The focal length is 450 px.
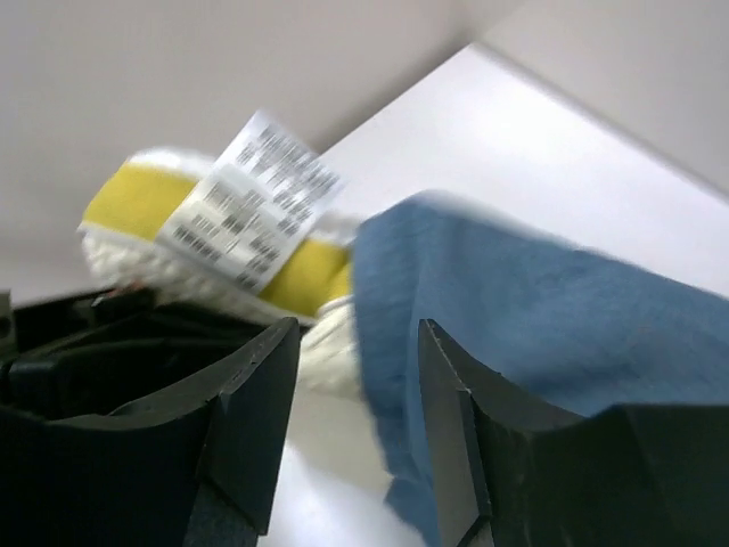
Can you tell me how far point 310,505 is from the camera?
512 millimetres

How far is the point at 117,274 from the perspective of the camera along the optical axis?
0.197 metres

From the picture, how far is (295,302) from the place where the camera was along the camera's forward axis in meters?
0.213

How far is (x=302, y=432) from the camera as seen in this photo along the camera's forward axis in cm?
55.3

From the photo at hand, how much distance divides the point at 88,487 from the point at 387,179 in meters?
0.654

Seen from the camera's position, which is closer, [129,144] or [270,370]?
[270,370]

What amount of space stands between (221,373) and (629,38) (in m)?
0.538

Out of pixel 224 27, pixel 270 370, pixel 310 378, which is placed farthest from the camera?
pixel 224 27

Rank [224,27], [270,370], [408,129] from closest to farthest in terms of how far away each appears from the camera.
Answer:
[270,370] → [224,27] → [408,129]

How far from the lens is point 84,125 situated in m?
0.551

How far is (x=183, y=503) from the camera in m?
0.066

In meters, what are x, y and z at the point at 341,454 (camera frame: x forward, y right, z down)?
(0.526, -0.033, 0.213)

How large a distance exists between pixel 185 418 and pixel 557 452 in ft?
0.173

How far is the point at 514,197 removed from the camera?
0.593m

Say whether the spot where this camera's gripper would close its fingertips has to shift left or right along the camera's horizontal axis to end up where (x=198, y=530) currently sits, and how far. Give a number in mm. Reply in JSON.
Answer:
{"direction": "left", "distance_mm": 23}

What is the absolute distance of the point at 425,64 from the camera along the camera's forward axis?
761 millimetres

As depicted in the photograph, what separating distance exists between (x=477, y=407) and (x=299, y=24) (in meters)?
0.650

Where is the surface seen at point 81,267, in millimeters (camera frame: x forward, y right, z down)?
(684, -443, -10)

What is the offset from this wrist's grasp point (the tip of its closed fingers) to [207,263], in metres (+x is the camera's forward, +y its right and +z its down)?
(0.050, -0.066, -0.023)

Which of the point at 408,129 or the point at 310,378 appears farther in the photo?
the point at 408,129

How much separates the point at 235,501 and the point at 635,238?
1.823ft

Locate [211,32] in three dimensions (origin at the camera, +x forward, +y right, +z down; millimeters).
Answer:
(553, -197, -301)

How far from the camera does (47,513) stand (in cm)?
4.3

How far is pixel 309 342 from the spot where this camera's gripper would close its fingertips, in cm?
6.3

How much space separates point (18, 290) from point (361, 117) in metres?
0.593

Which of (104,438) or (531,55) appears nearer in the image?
(104,438)

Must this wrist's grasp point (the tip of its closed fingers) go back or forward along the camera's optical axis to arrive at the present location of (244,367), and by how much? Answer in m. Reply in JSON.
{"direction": "back", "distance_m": 0.050}
